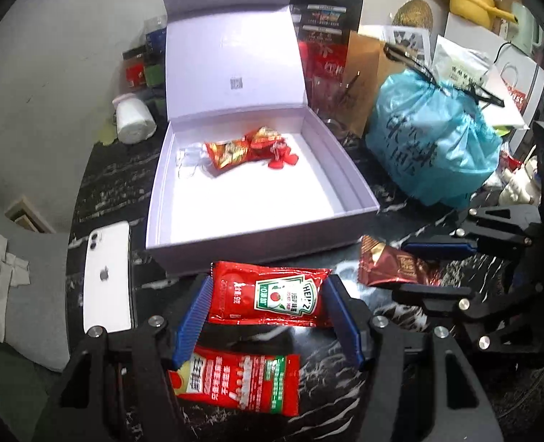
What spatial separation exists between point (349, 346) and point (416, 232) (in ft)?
0.85

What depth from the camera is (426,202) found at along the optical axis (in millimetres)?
284

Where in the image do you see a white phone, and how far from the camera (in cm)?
(107, 278), 20.0 cm

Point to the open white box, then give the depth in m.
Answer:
(262, 238), 0.196 m

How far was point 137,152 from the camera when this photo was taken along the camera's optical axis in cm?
34.7

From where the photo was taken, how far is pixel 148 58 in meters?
0.30

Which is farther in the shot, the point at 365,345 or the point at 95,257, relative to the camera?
the point at 95,257

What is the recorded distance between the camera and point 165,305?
0.654ft

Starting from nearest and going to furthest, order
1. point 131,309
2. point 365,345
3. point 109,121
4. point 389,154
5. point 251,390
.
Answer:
point 365,345 < point 251,390 < point 131,309 < point 389,154 < point 109,121

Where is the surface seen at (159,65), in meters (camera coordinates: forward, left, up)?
(0.313, 0.219, 0.302)

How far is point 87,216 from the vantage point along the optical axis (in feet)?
0.85

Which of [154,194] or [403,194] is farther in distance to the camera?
[403,194]

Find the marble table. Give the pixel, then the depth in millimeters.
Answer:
[331,379], 164 millimeters

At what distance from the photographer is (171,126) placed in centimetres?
29.6

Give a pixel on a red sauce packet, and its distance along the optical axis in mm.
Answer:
[236,383], 152 mm

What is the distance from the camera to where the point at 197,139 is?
13.07 inches

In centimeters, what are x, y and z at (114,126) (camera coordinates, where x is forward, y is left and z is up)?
(41.1, 38.9, 23.3)

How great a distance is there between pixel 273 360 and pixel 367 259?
0.12m

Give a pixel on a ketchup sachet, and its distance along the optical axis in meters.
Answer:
[269, 294], 0.111 meters

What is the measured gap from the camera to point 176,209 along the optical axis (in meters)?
0.27

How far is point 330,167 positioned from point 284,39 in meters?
0.24

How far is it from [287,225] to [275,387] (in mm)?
145
